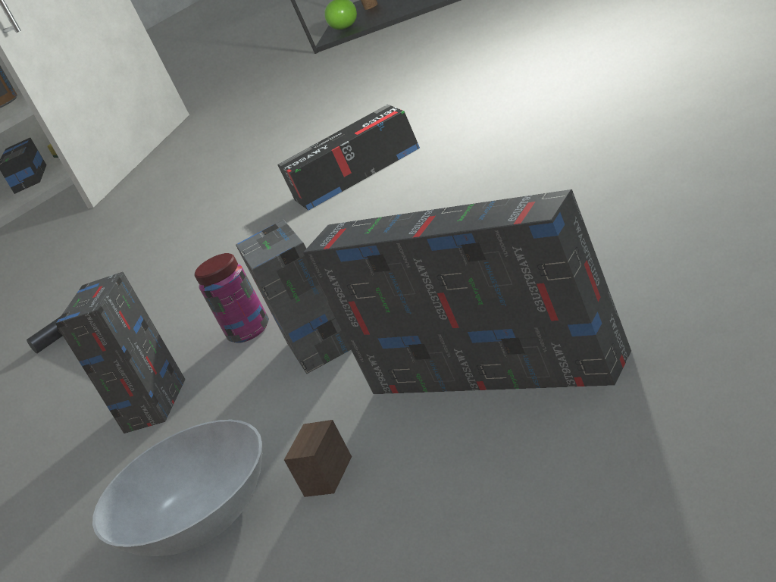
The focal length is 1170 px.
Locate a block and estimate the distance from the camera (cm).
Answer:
(318, 458), 113.2 cm

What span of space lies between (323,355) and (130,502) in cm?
28.6

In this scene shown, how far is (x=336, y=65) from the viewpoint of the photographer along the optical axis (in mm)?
2523

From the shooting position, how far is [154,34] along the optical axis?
12.291 feet

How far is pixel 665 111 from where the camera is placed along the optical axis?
5.307ft

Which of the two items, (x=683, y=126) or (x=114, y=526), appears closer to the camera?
(x=114, y=526)

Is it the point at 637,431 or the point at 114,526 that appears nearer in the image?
the point at 637,431

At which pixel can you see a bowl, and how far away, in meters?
[181,489], 1.247 meters

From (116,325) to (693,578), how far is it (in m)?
0.767

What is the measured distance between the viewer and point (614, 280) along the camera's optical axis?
4.204ft

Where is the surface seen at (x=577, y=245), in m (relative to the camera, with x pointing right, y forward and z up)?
(0.174, 1.072, 0.042)

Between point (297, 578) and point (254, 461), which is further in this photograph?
point (254, 461)

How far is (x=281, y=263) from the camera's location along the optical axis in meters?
1.324

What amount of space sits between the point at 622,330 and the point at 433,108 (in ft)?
3.167

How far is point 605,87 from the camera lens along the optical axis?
178.4 cm

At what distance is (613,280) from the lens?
1.281 metres

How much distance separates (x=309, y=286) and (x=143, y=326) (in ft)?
0.767

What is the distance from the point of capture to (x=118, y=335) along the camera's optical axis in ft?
4.504

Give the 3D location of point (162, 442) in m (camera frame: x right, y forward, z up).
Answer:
(-0.244, 1.260, -0.164)
